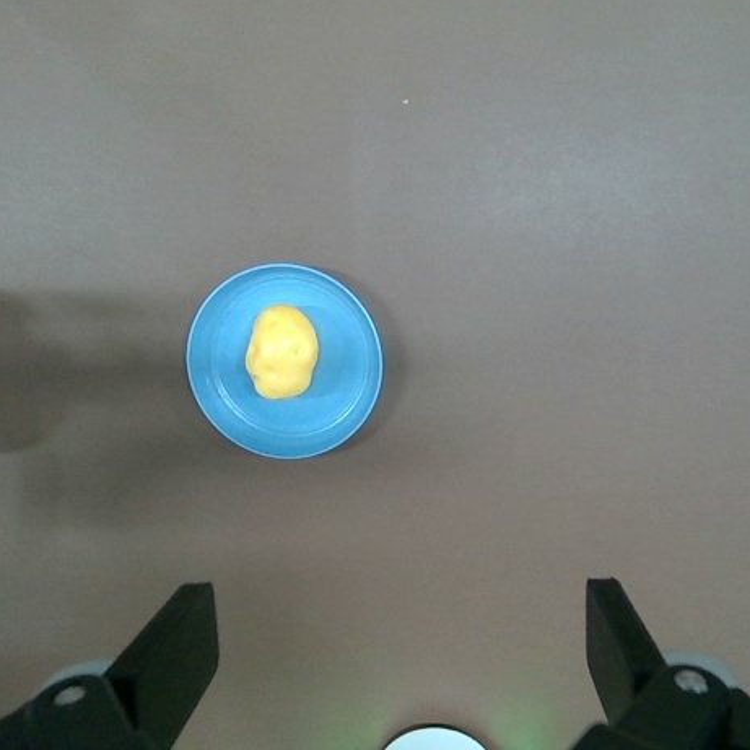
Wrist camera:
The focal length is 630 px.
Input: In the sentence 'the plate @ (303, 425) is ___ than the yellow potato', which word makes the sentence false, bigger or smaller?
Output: Smaller.
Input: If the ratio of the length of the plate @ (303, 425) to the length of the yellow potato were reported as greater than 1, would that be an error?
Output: No.
